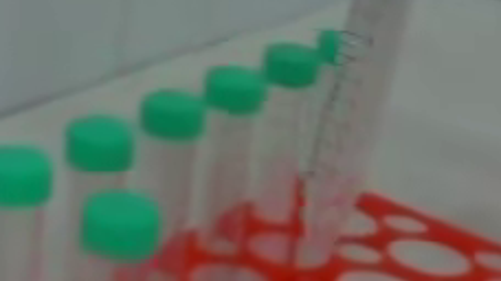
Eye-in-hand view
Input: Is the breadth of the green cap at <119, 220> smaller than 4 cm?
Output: yes
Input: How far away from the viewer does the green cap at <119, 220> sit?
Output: Somewhere near 13.5 in.
